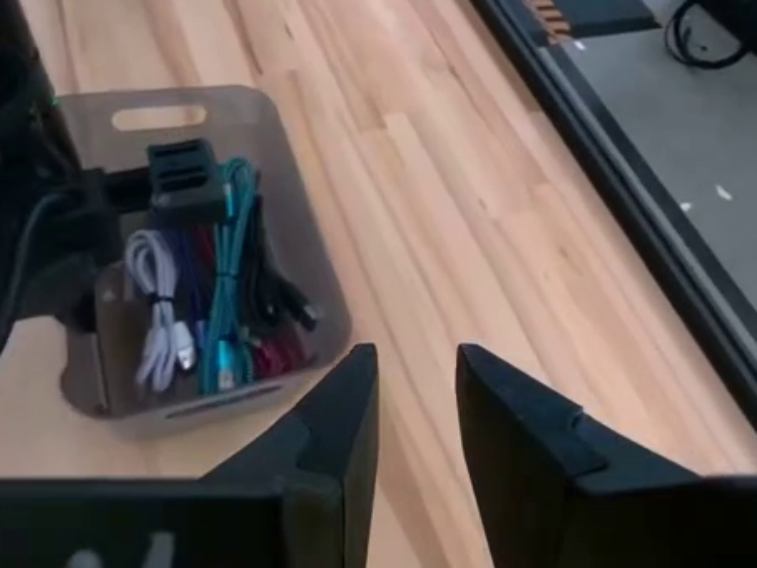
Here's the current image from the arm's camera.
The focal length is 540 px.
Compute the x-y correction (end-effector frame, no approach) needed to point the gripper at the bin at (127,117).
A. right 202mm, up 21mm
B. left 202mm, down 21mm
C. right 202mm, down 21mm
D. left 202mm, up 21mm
D
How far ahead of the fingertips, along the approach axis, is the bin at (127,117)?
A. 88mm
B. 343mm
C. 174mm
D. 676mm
B
